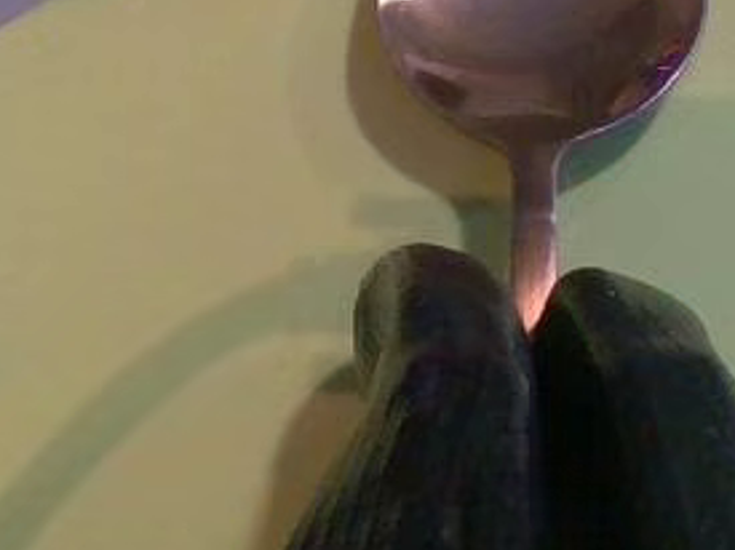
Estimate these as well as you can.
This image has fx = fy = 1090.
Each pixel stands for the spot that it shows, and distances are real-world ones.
distance from point (605, 172) to point (434, 396) is roughly 5.1 centimeters
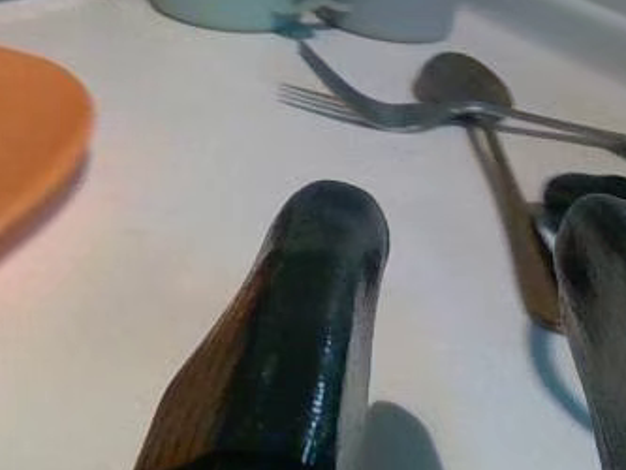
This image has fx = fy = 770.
distance from point (198, 438) to point (576, 220) is roughly 5.4 centimeters
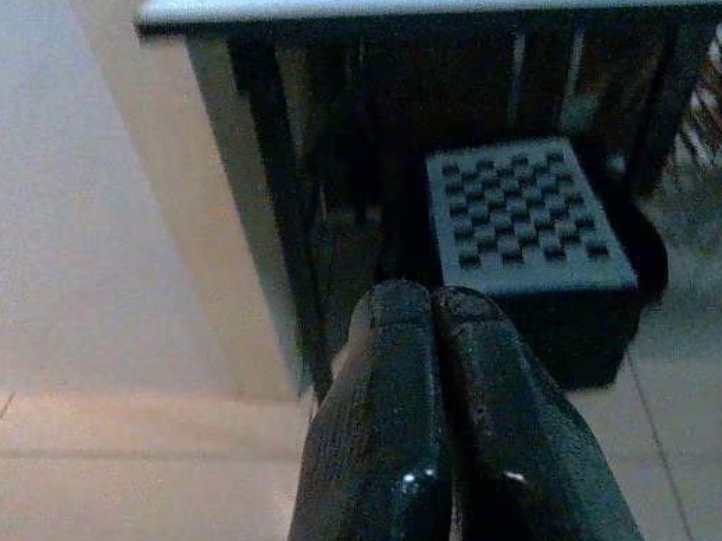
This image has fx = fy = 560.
distance from point (422, 182) to point (596, 187) is roughly 31.6 centimeters
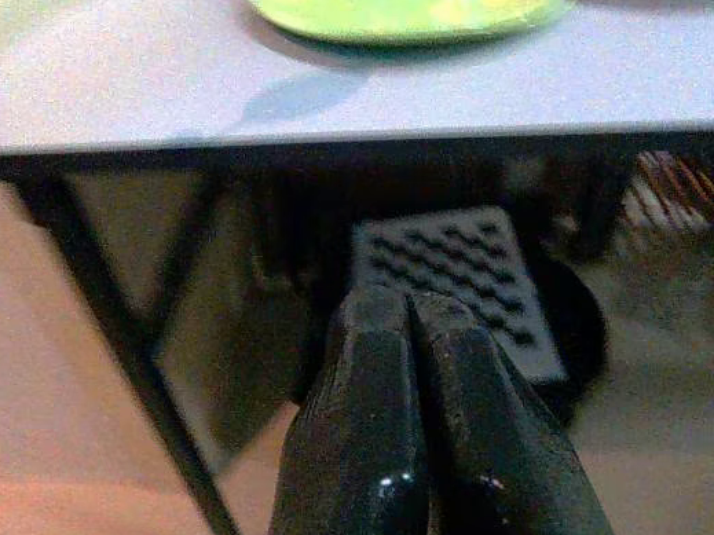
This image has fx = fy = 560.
distance from point (435, 157) to point (615, 175) is roughly 109.6 centimeters
